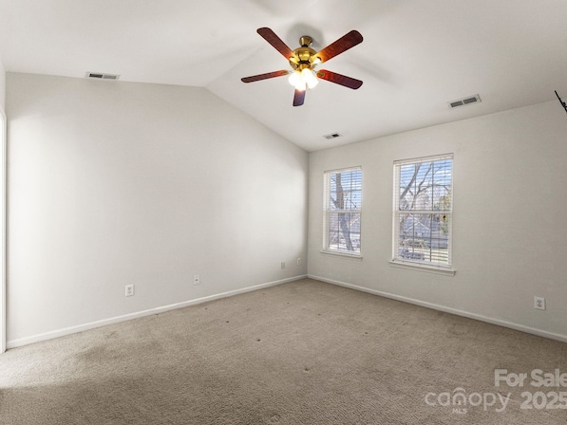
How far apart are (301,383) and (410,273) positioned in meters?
2.57

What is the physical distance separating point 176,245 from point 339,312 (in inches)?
90.1

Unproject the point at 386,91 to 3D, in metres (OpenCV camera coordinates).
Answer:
(1.19, -1.40, 3.40)

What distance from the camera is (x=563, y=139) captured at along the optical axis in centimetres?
290

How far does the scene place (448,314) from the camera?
3.67 metres

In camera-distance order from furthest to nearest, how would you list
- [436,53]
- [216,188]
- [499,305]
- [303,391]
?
1. [216,188]
2. [499,305]
3. [436,53]
4. [303,391]

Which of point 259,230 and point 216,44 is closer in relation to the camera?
point 216,44

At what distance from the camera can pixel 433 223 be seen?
3.99 m

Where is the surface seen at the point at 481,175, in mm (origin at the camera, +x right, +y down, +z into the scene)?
(2356, -445, 3462)

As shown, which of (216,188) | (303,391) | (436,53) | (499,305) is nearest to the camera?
(303,391)

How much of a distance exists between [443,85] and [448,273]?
7.42ft

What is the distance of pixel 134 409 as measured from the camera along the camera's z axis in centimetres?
196

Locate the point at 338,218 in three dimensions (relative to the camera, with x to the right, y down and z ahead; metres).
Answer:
(0.98, 0.11, 5.22)

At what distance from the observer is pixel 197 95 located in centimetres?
407

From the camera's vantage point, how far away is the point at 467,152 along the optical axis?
3.59 m

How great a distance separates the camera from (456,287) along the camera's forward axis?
12.1ft

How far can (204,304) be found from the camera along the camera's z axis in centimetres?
406

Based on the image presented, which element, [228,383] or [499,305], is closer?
[228,383]

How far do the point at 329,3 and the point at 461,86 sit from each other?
1.67 metres

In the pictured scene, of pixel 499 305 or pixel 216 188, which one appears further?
pixel 216 188

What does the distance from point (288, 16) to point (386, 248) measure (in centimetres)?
328

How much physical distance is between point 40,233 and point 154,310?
1483mm

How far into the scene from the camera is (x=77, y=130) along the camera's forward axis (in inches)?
125
